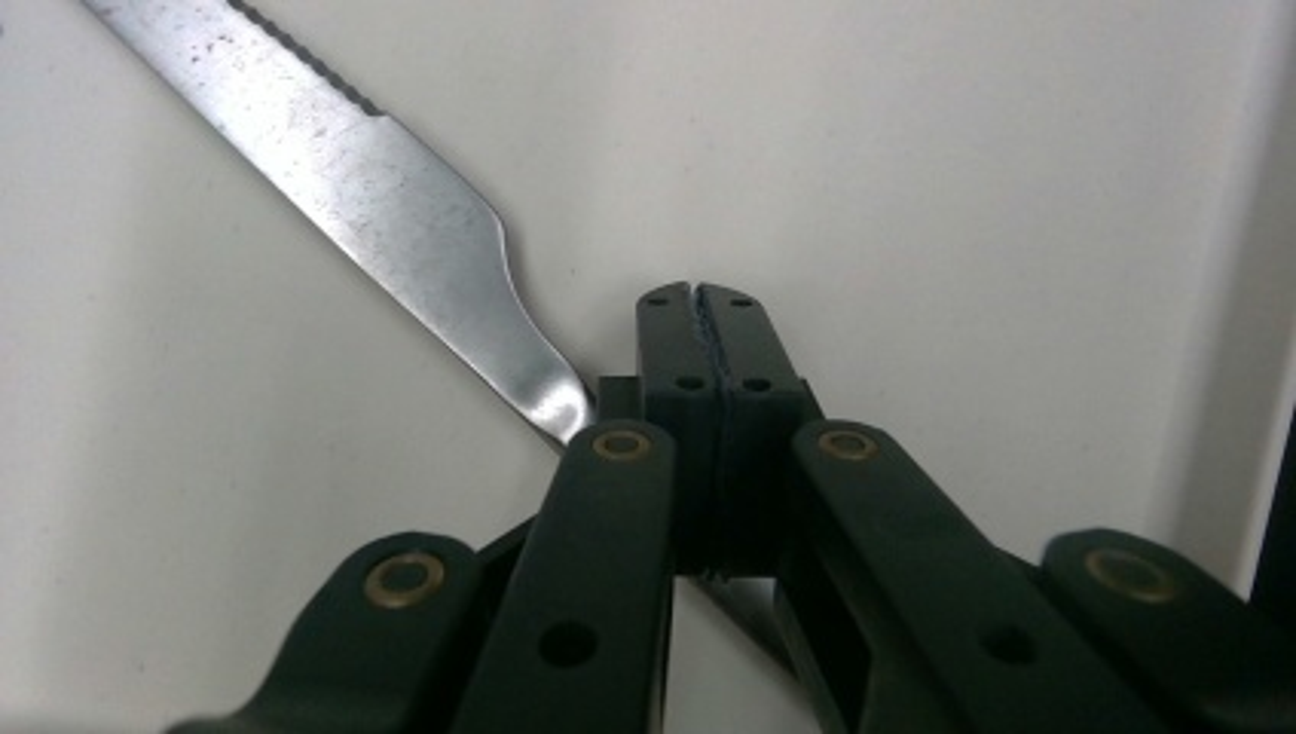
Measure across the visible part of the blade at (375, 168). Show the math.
Physical size ≈ 2.0 cm
Opposite edges: (321, 227), (409, 134)
Apparent size = √((409 − 321)² + (227 − 134)²) = 128 px
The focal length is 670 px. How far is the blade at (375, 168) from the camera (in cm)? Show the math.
Depth = focal length × physical size / apparent size = 670 × 2.0 / 128 = 10.5 cm
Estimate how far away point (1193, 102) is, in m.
0.116
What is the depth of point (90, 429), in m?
0.102
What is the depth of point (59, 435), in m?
0.102
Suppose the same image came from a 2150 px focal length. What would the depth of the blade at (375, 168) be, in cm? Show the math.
Depth = focal length × physical size / apparent size = 2150 × 2.0 / 128 = 33.6 cm
